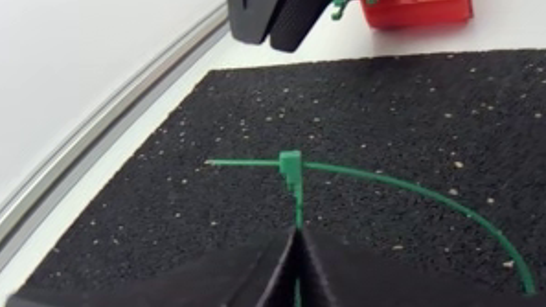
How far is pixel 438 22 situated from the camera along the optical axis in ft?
1.476

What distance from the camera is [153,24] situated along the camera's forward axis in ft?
2.037

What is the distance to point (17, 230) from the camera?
1.294 feet

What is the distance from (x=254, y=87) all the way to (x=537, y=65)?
0.297 meters

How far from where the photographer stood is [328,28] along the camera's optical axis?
1.848 feet

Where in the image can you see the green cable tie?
[291, 170]

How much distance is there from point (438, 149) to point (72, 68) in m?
0.457

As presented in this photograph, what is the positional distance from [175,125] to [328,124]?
18.4 centimetres

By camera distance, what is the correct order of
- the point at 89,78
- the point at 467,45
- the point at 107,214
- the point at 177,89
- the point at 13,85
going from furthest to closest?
the point at 177,89 > the point at 89,78 > the point at 13,85 > the point at 467,45 > the point at 107,214

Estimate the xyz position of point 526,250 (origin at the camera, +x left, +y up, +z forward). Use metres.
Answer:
(-0.138, -0.056, 0.195)

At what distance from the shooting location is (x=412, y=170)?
27.7cm

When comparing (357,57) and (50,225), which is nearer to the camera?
(50,225)

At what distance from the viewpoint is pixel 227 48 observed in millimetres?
634

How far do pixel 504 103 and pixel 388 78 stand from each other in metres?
0.121

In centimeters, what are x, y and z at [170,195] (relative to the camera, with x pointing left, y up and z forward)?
(8.9, -3.7, 35.3)

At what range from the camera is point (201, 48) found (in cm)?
65.6

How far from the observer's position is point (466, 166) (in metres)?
0.261

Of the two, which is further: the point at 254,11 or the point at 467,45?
the point at 467,45
